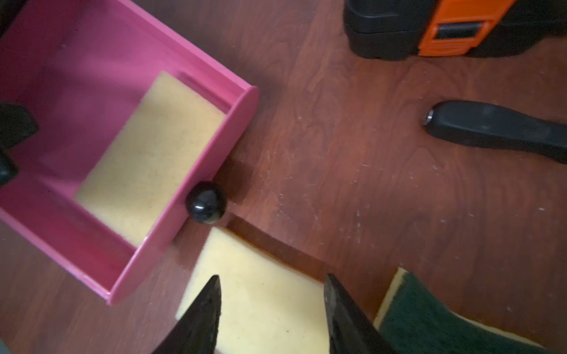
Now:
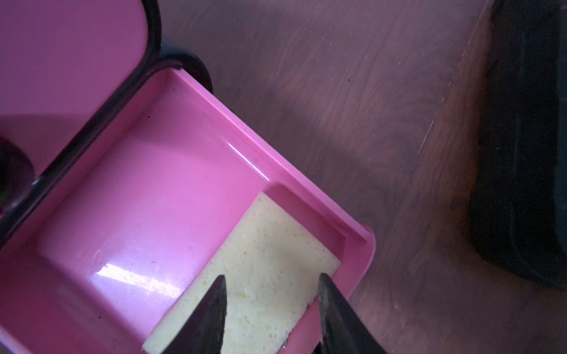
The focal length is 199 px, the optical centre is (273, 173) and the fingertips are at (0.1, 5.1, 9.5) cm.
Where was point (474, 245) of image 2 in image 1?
[355, 52]
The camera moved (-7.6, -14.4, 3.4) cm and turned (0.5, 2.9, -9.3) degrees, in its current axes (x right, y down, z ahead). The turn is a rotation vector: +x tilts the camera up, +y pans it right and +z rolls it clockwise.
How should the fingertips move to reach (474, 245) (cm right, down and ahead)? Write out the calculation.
Match in image 1: (355, 52)
Lens distortion: small, but non-square pixels can throw off triangulation
Depth by eye ≈ 15.2 cm
Right of the camera ≈ 15.4 cm
Down from the camera ≈ 5.1 cm
From the fingertips = (right, down, depth) - fingertips = (15.4, 5.1, 15.2) - (0.1, 5.1, 9.5) = (15.3, 0.0, 5.7) cm
Between the fingers? no
